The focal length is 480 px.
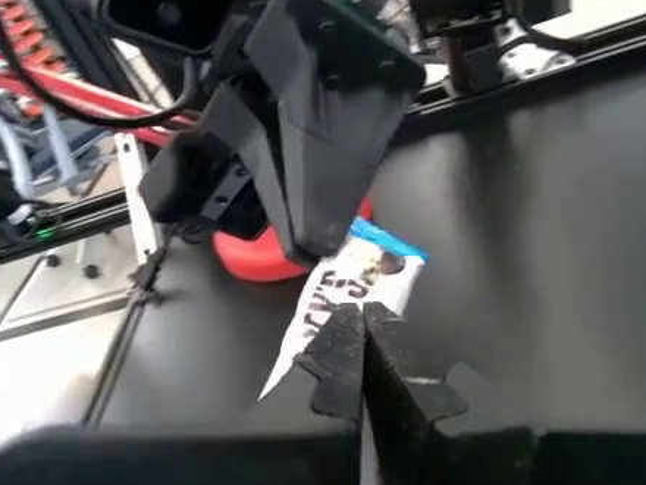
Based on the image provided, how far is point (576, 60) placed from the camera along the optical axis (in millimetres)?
474

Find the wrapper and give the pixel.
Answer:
[336,300]

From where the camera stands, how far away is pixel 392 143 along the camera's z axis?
510 millimetres

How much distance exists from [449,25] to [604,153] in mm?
186

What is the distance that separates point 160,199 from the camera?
20.9cm

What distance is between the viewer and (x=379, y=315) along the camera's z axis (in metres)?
0.10

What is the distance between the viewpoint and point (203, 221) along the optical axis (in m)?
0.23

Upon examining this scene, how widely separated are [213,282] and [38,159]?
1941 millimetres

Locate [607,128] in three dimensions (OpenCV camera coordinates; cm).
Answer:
(23.9, -9.6, 40.6)

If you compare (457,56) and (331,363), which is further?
(457,56)

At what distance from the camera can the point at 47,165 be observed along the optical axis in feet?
6.50

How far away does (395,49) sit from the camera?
15.2 centimetres

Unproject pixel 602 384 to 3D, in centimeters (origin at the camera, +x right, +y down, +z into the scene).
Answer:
(14.3, 7.3, 24.5)

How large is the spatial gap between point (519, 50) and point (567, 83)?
0.217 feet

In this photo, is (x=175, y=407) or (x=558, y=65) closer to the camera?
(x=175, y=407)

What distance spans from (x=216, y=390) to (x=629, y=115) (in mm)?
403

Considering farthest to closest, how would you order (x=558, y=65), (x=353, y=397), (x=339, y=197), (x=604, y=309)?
(x=558, y=65) > (x=604, y=309) > (x=339, y=197) > (x=353, y=397)

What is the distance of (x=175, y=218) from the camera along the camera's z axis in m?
0.22
